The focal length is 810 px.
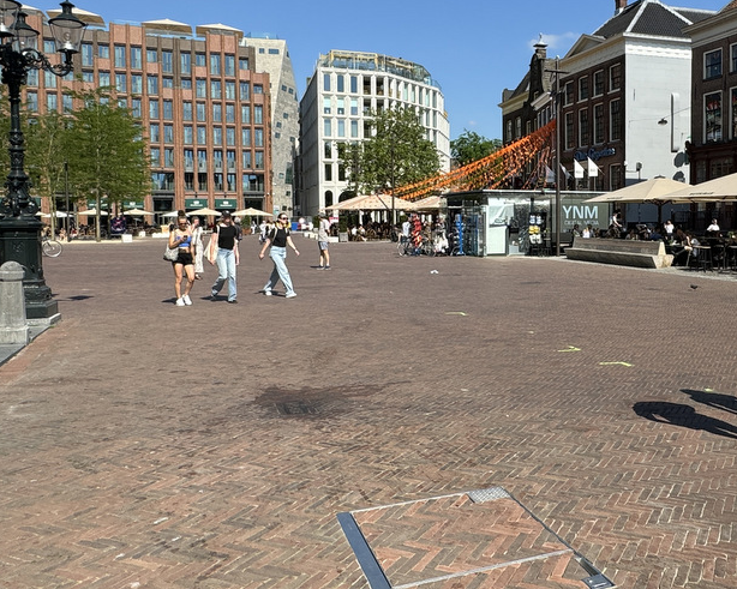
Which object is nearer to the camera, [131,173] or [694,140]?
[694,140]

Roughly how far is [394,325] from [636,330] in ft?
11.1

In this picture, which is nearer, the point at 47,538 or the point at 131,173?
the point at 47,538

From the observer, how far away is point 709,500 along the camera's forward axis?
441 cm

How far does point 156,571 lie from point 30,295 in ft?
31.0

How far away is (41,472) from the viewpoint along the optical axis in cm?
511

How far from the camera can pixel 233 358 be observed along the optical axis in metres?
9.13

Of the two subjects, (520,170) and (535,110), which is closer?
(520,170)

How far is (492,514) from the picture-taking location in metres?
4.28

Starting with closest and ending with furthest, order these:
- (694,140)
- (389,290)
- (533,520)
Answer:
(533,520) → (389,290) → (694,140)

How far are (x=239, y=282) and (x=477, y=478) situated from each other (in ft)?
50.6

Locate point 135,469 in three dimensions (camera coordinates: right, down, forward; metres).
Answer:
(-1.46, 1.10, 5.13)

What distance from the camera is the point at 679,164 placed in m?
37.9

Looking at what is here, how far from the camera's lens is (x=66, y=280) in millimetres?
21036

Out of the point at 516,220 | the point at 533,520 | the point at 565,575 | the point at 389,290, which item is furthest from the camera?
the point at 516,220

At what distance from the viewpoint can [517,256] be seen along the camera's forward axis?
101 ft

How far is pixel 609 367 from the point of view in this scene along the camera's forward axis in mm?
8296

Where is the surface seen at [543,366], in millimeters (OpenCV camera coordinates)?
(1828, 754, 8397)

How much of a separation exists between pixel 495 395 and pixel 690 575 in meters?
3.61

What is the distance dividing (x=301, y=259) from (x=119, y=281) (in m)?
10.9

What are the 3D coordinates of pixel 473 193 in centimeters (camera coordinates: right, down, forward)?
(407, -390, 3119)

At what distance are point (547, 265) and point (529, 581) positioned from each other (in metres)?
22.6

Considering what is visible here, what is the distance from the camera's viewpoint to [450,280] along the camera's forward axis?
20007 mm
